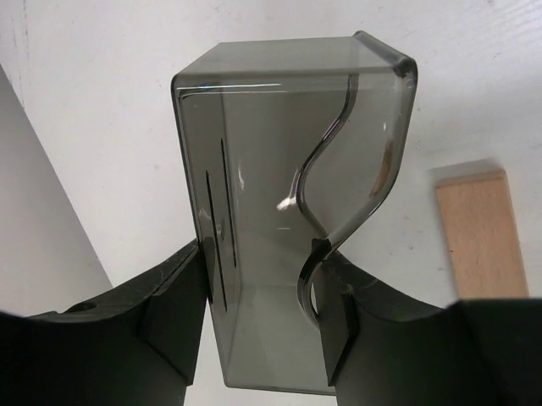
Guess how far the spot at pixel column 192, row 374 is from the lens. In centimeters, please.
Approximately 11.1 cm
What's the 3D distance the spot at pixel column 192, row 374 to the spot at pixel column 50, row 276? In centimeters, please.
Approximately 54.0 cm
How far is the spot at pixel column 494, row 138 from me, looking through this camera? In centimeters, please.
Approximately 15.5 cm
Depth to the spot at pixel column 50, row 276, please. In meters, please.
Approximately 0.532 m
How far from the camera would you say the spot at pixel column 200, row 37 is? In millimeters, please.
Approximately 238 mm
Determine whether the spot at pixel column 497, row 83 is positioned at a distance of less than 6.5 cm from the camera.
No
